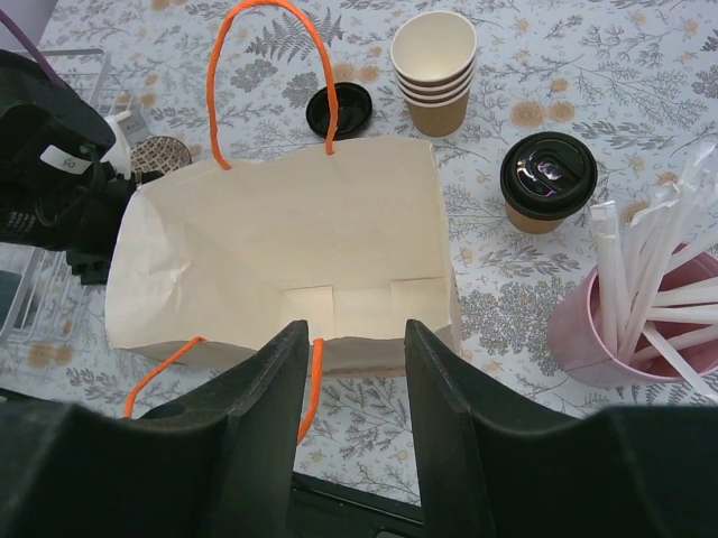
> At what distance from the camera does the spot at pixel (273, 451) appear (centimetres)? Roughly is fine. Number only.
9
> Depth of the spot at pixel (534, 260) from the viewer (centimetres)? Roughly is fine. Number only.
50
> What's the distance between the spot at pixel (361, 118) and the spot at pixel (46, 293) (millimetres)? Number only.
517
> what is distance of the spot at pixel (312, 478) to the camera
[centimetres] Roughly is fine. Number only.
48
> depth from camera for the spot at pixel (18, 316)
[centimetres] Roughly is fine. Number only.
63
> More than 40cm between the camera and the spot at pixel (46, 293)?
Yes
